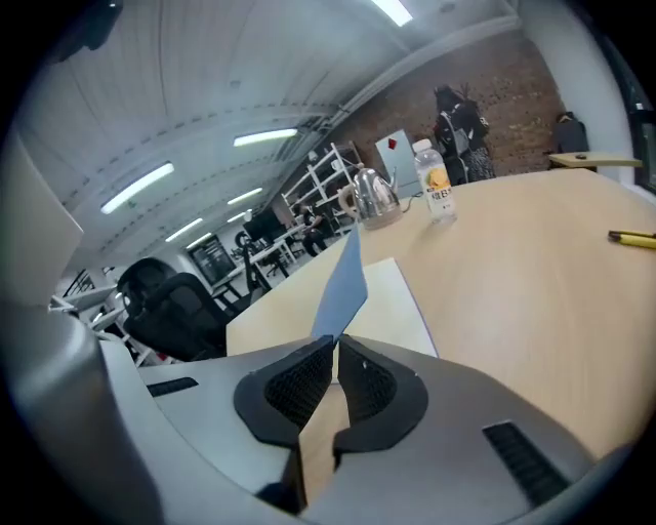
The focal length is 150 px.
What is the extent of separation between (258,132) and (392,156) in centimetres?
224.6

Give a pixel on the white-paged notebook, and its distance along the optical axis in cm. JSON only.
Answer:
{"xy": [399, 303], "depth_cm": 19.1}

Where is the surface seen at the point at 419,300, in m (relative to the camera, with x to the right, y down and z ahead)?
(0.108, 0.050, 0.179)

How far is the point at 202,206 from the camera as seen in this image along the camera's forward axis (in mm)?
3636

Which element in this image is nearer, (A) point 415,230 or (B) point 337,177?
(A) point 415,230

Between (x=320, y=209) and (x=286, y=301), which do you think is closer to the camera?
(x=286, y=301)

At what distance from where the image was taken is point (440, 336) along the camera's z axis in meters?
0.127

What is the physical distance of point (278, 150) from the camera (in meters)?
3.325

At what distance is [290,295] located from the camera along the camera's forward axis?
37.9 centimetres

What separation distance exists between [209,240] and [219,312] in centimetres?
548.6

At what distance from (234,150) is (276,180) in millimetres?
2718

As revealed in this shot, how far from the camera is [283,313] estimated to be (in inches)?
12.46

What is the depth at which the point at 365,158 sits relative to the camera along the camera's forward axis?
303.2cm

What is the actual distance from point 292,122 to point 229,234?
4065mm

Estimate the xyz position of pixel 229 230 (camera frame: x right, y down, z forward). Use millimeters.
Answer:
(-3689, -1100, 4740)

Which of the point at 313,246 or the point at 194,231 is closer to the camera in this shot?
the point at 313,246

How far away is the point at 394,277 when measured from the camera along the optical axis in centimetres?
24.5

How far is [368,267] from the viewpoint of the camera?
0.313 metres
